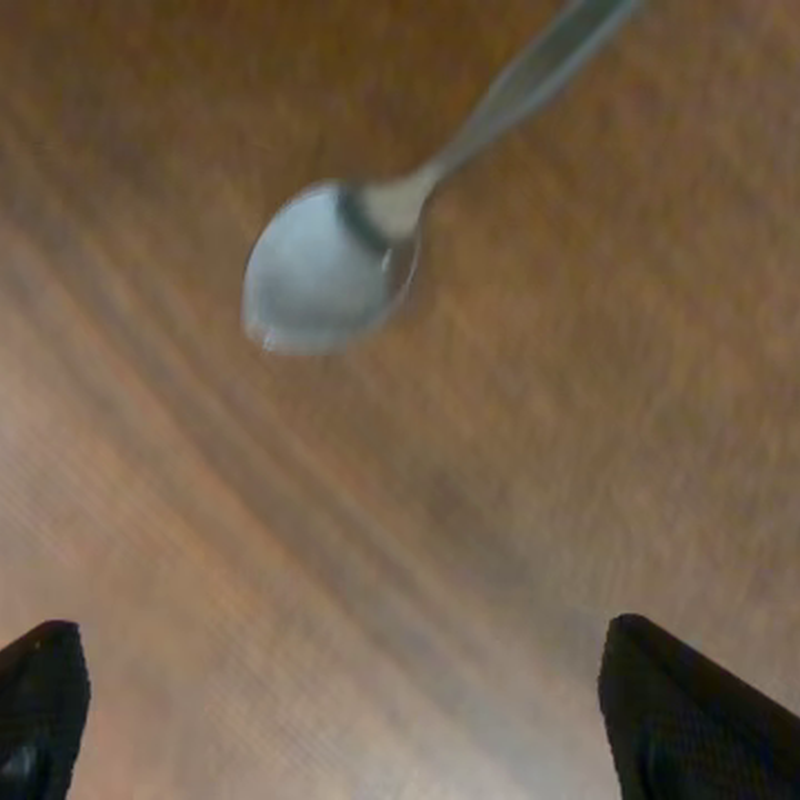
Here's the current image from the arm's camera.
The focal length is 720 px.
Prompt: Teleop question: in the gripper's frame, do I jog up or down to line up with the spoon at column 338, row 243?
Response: Move the gripper up.

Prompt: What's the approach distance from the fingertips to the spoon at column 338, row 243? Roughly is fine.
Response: 0.07 metres or so.

